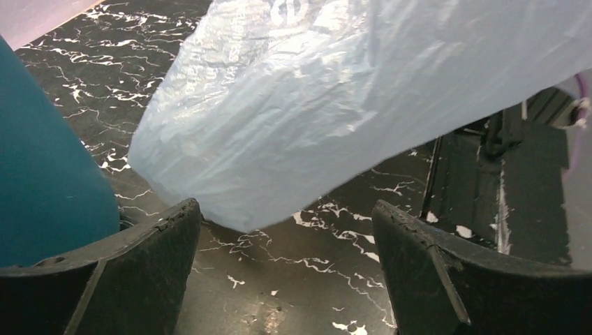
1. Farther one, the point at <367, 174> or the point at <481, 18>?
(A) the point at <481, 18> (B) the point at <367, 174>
B
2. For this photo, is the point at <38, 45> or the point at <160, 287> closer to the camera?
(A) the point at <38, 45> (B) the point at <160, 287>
B
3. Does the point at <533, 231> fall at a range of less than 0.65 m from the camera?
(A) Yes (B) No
A
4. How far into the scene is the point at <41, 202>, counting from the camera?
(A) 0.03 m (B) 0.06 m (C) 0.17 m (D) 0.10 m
C
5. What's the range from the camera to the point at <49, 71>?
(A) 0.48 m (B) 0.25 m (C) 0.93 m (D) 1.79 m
A
